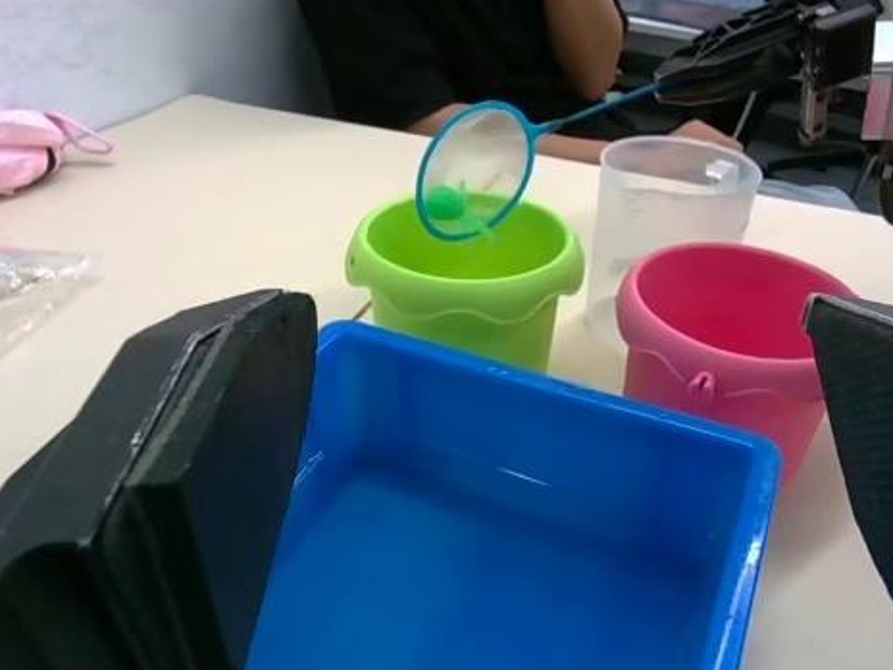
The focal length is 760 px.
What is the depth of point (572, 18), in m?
0.94
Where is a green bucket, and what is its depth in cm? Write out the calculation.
Pixel: (485, 293)
Endpoints: (354, 236), (558, 294)
Size in the image = sqrt((558 - 354)^2 + (294 - 236)^2) = 212 px
Real size: about 10.2 cm
Distance = focal length * real size / size in the image = 760 * 10.2 / 212 = 36.6 cm
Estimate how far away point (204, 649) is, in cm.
6.7
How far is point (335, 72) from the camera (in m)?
0.94
